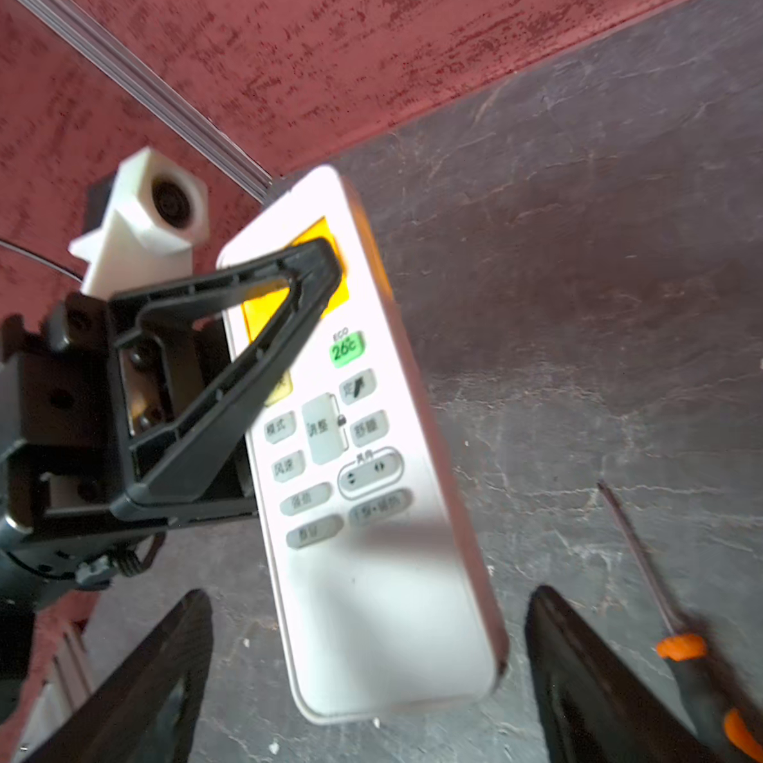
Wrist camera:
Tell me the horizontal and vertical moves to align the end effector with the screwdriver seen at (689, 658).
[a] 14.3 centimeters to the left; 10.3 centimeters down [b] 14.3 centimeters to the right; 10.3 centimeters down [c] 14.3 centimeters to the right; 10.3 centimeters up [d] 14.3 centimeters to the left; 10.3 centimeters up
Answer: b
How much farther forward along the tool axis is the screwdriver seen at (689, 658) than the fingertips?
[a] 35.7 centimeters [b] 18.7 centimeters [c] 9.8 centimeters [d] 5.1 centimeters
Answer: d
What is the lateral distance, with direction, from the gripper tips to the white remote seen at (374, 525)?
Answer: 0.4 centimeters to the right.
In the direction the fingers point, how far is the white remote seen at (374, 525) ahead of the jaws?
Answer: 1.3 centimeters.
